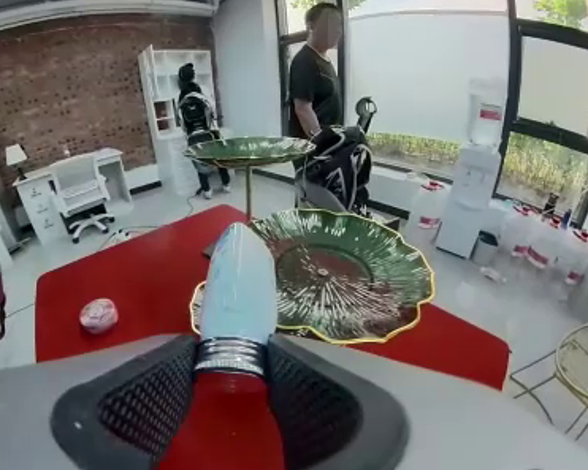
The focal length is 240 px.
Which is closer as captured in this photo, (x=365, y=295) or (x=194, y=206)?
(x=365, y=295)

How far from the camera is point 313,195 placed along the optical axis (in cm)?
95.5

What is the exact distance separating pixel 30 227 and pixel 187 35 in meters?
3.578

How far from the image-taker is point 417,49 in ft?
6.307

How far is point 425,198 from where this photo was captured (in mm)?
1916

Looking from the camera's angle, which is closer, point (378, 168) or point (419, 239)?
point (419, 239)

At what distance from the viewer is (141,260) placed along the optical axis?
493 mm

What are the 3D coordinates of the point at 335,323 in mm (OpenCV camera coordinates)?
(32, 66, 178)

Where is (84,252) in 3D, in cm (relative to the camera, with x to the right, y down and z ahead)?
(-190.7, 20.0, 167.4)

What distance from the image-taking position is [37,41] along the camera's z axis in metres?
1.182

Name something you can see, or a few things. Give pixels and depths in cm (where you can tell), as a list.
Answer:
- green dish (355, 277): 23.0 cm
- packet (240, 284)
- window (423, 67)

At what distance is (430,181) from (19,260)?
3.980 metres

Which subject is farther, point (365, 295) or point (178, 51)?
point (178, 51)

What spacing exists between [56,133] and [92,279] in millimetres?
3037

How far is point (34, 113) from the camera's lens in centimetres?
150.1

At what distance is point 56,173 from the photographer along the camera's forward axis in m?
1.386

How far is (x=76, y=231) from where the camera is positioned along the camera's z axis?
1.794 meters

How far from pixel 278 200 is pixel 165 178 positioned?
1675 millimetres
